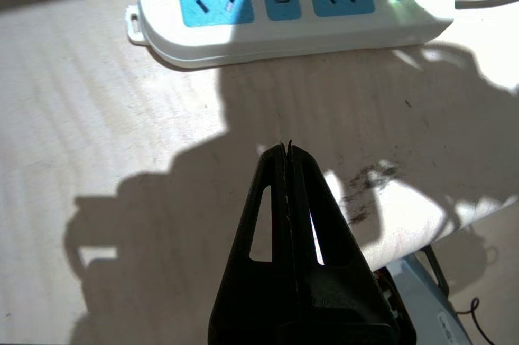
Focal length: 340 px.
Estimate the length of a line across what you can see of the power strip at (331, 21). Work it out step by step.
True size: about 20.8 cm
Endpoints: (126, 21), (452, 21)
Size in the image = 452 - 126 = 326 px
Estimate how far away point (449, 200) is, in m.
0.248
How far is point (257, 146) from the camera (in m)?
0.211
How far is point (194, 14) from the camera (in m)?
0.180
